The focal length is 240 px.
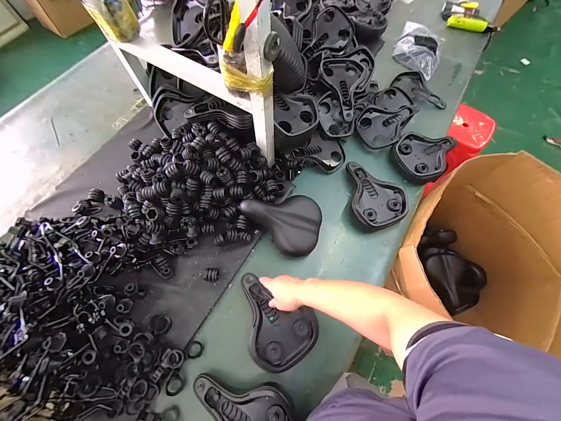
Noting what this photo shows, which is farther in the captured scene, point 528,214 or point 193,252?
point 528,214

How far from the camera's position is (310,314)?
0.62 m

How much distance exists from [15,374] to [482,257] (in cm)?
173.6

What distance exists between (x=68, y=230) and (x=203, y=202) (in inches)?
15.49

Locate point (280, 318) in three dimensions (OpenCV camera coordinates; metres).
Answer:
(-0.001, 0.289, 0.628)

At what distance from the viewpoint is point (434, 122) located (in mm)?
991

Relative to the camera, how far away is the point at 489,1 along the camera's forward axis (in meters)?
1.43

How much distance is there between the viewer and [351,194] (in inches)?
32.48

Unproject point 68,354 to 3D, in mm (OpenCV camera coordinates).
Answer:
(-462, 316, 515)

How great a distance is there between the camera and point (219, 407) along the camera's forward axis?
21.73 inches

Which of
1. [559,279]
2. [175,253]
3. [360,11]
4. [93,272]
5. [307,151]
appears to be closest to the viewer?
[93,272]

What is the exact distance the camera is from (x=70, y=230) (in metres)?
0.68

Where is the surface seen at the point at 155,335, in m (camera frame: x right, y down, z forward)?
(-0.320, 0.320, 0.605)

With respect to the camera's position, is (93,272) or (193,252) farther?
(193,252)

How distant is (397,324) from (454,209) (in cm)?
113.1

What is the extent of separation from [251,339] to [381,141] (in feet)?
2.60

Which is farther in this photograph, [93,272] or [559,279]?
[559,279]

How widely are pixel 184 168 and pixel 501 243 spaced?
138.7 cm

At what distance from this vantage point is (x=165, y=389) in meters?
0.59

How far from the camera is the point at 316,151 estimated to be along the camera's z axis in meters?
0.83

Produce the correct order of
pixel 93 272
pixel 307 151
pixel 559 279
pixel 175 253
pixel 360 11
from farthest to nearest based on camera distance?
1. pixel 360 11
2. pixel 559 279
3. pixel 307 151
4. pixel 175 253
5. pixel 93 272

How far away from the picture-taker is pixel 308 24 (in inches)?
37.66

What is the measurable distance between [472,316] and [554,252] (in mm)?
460
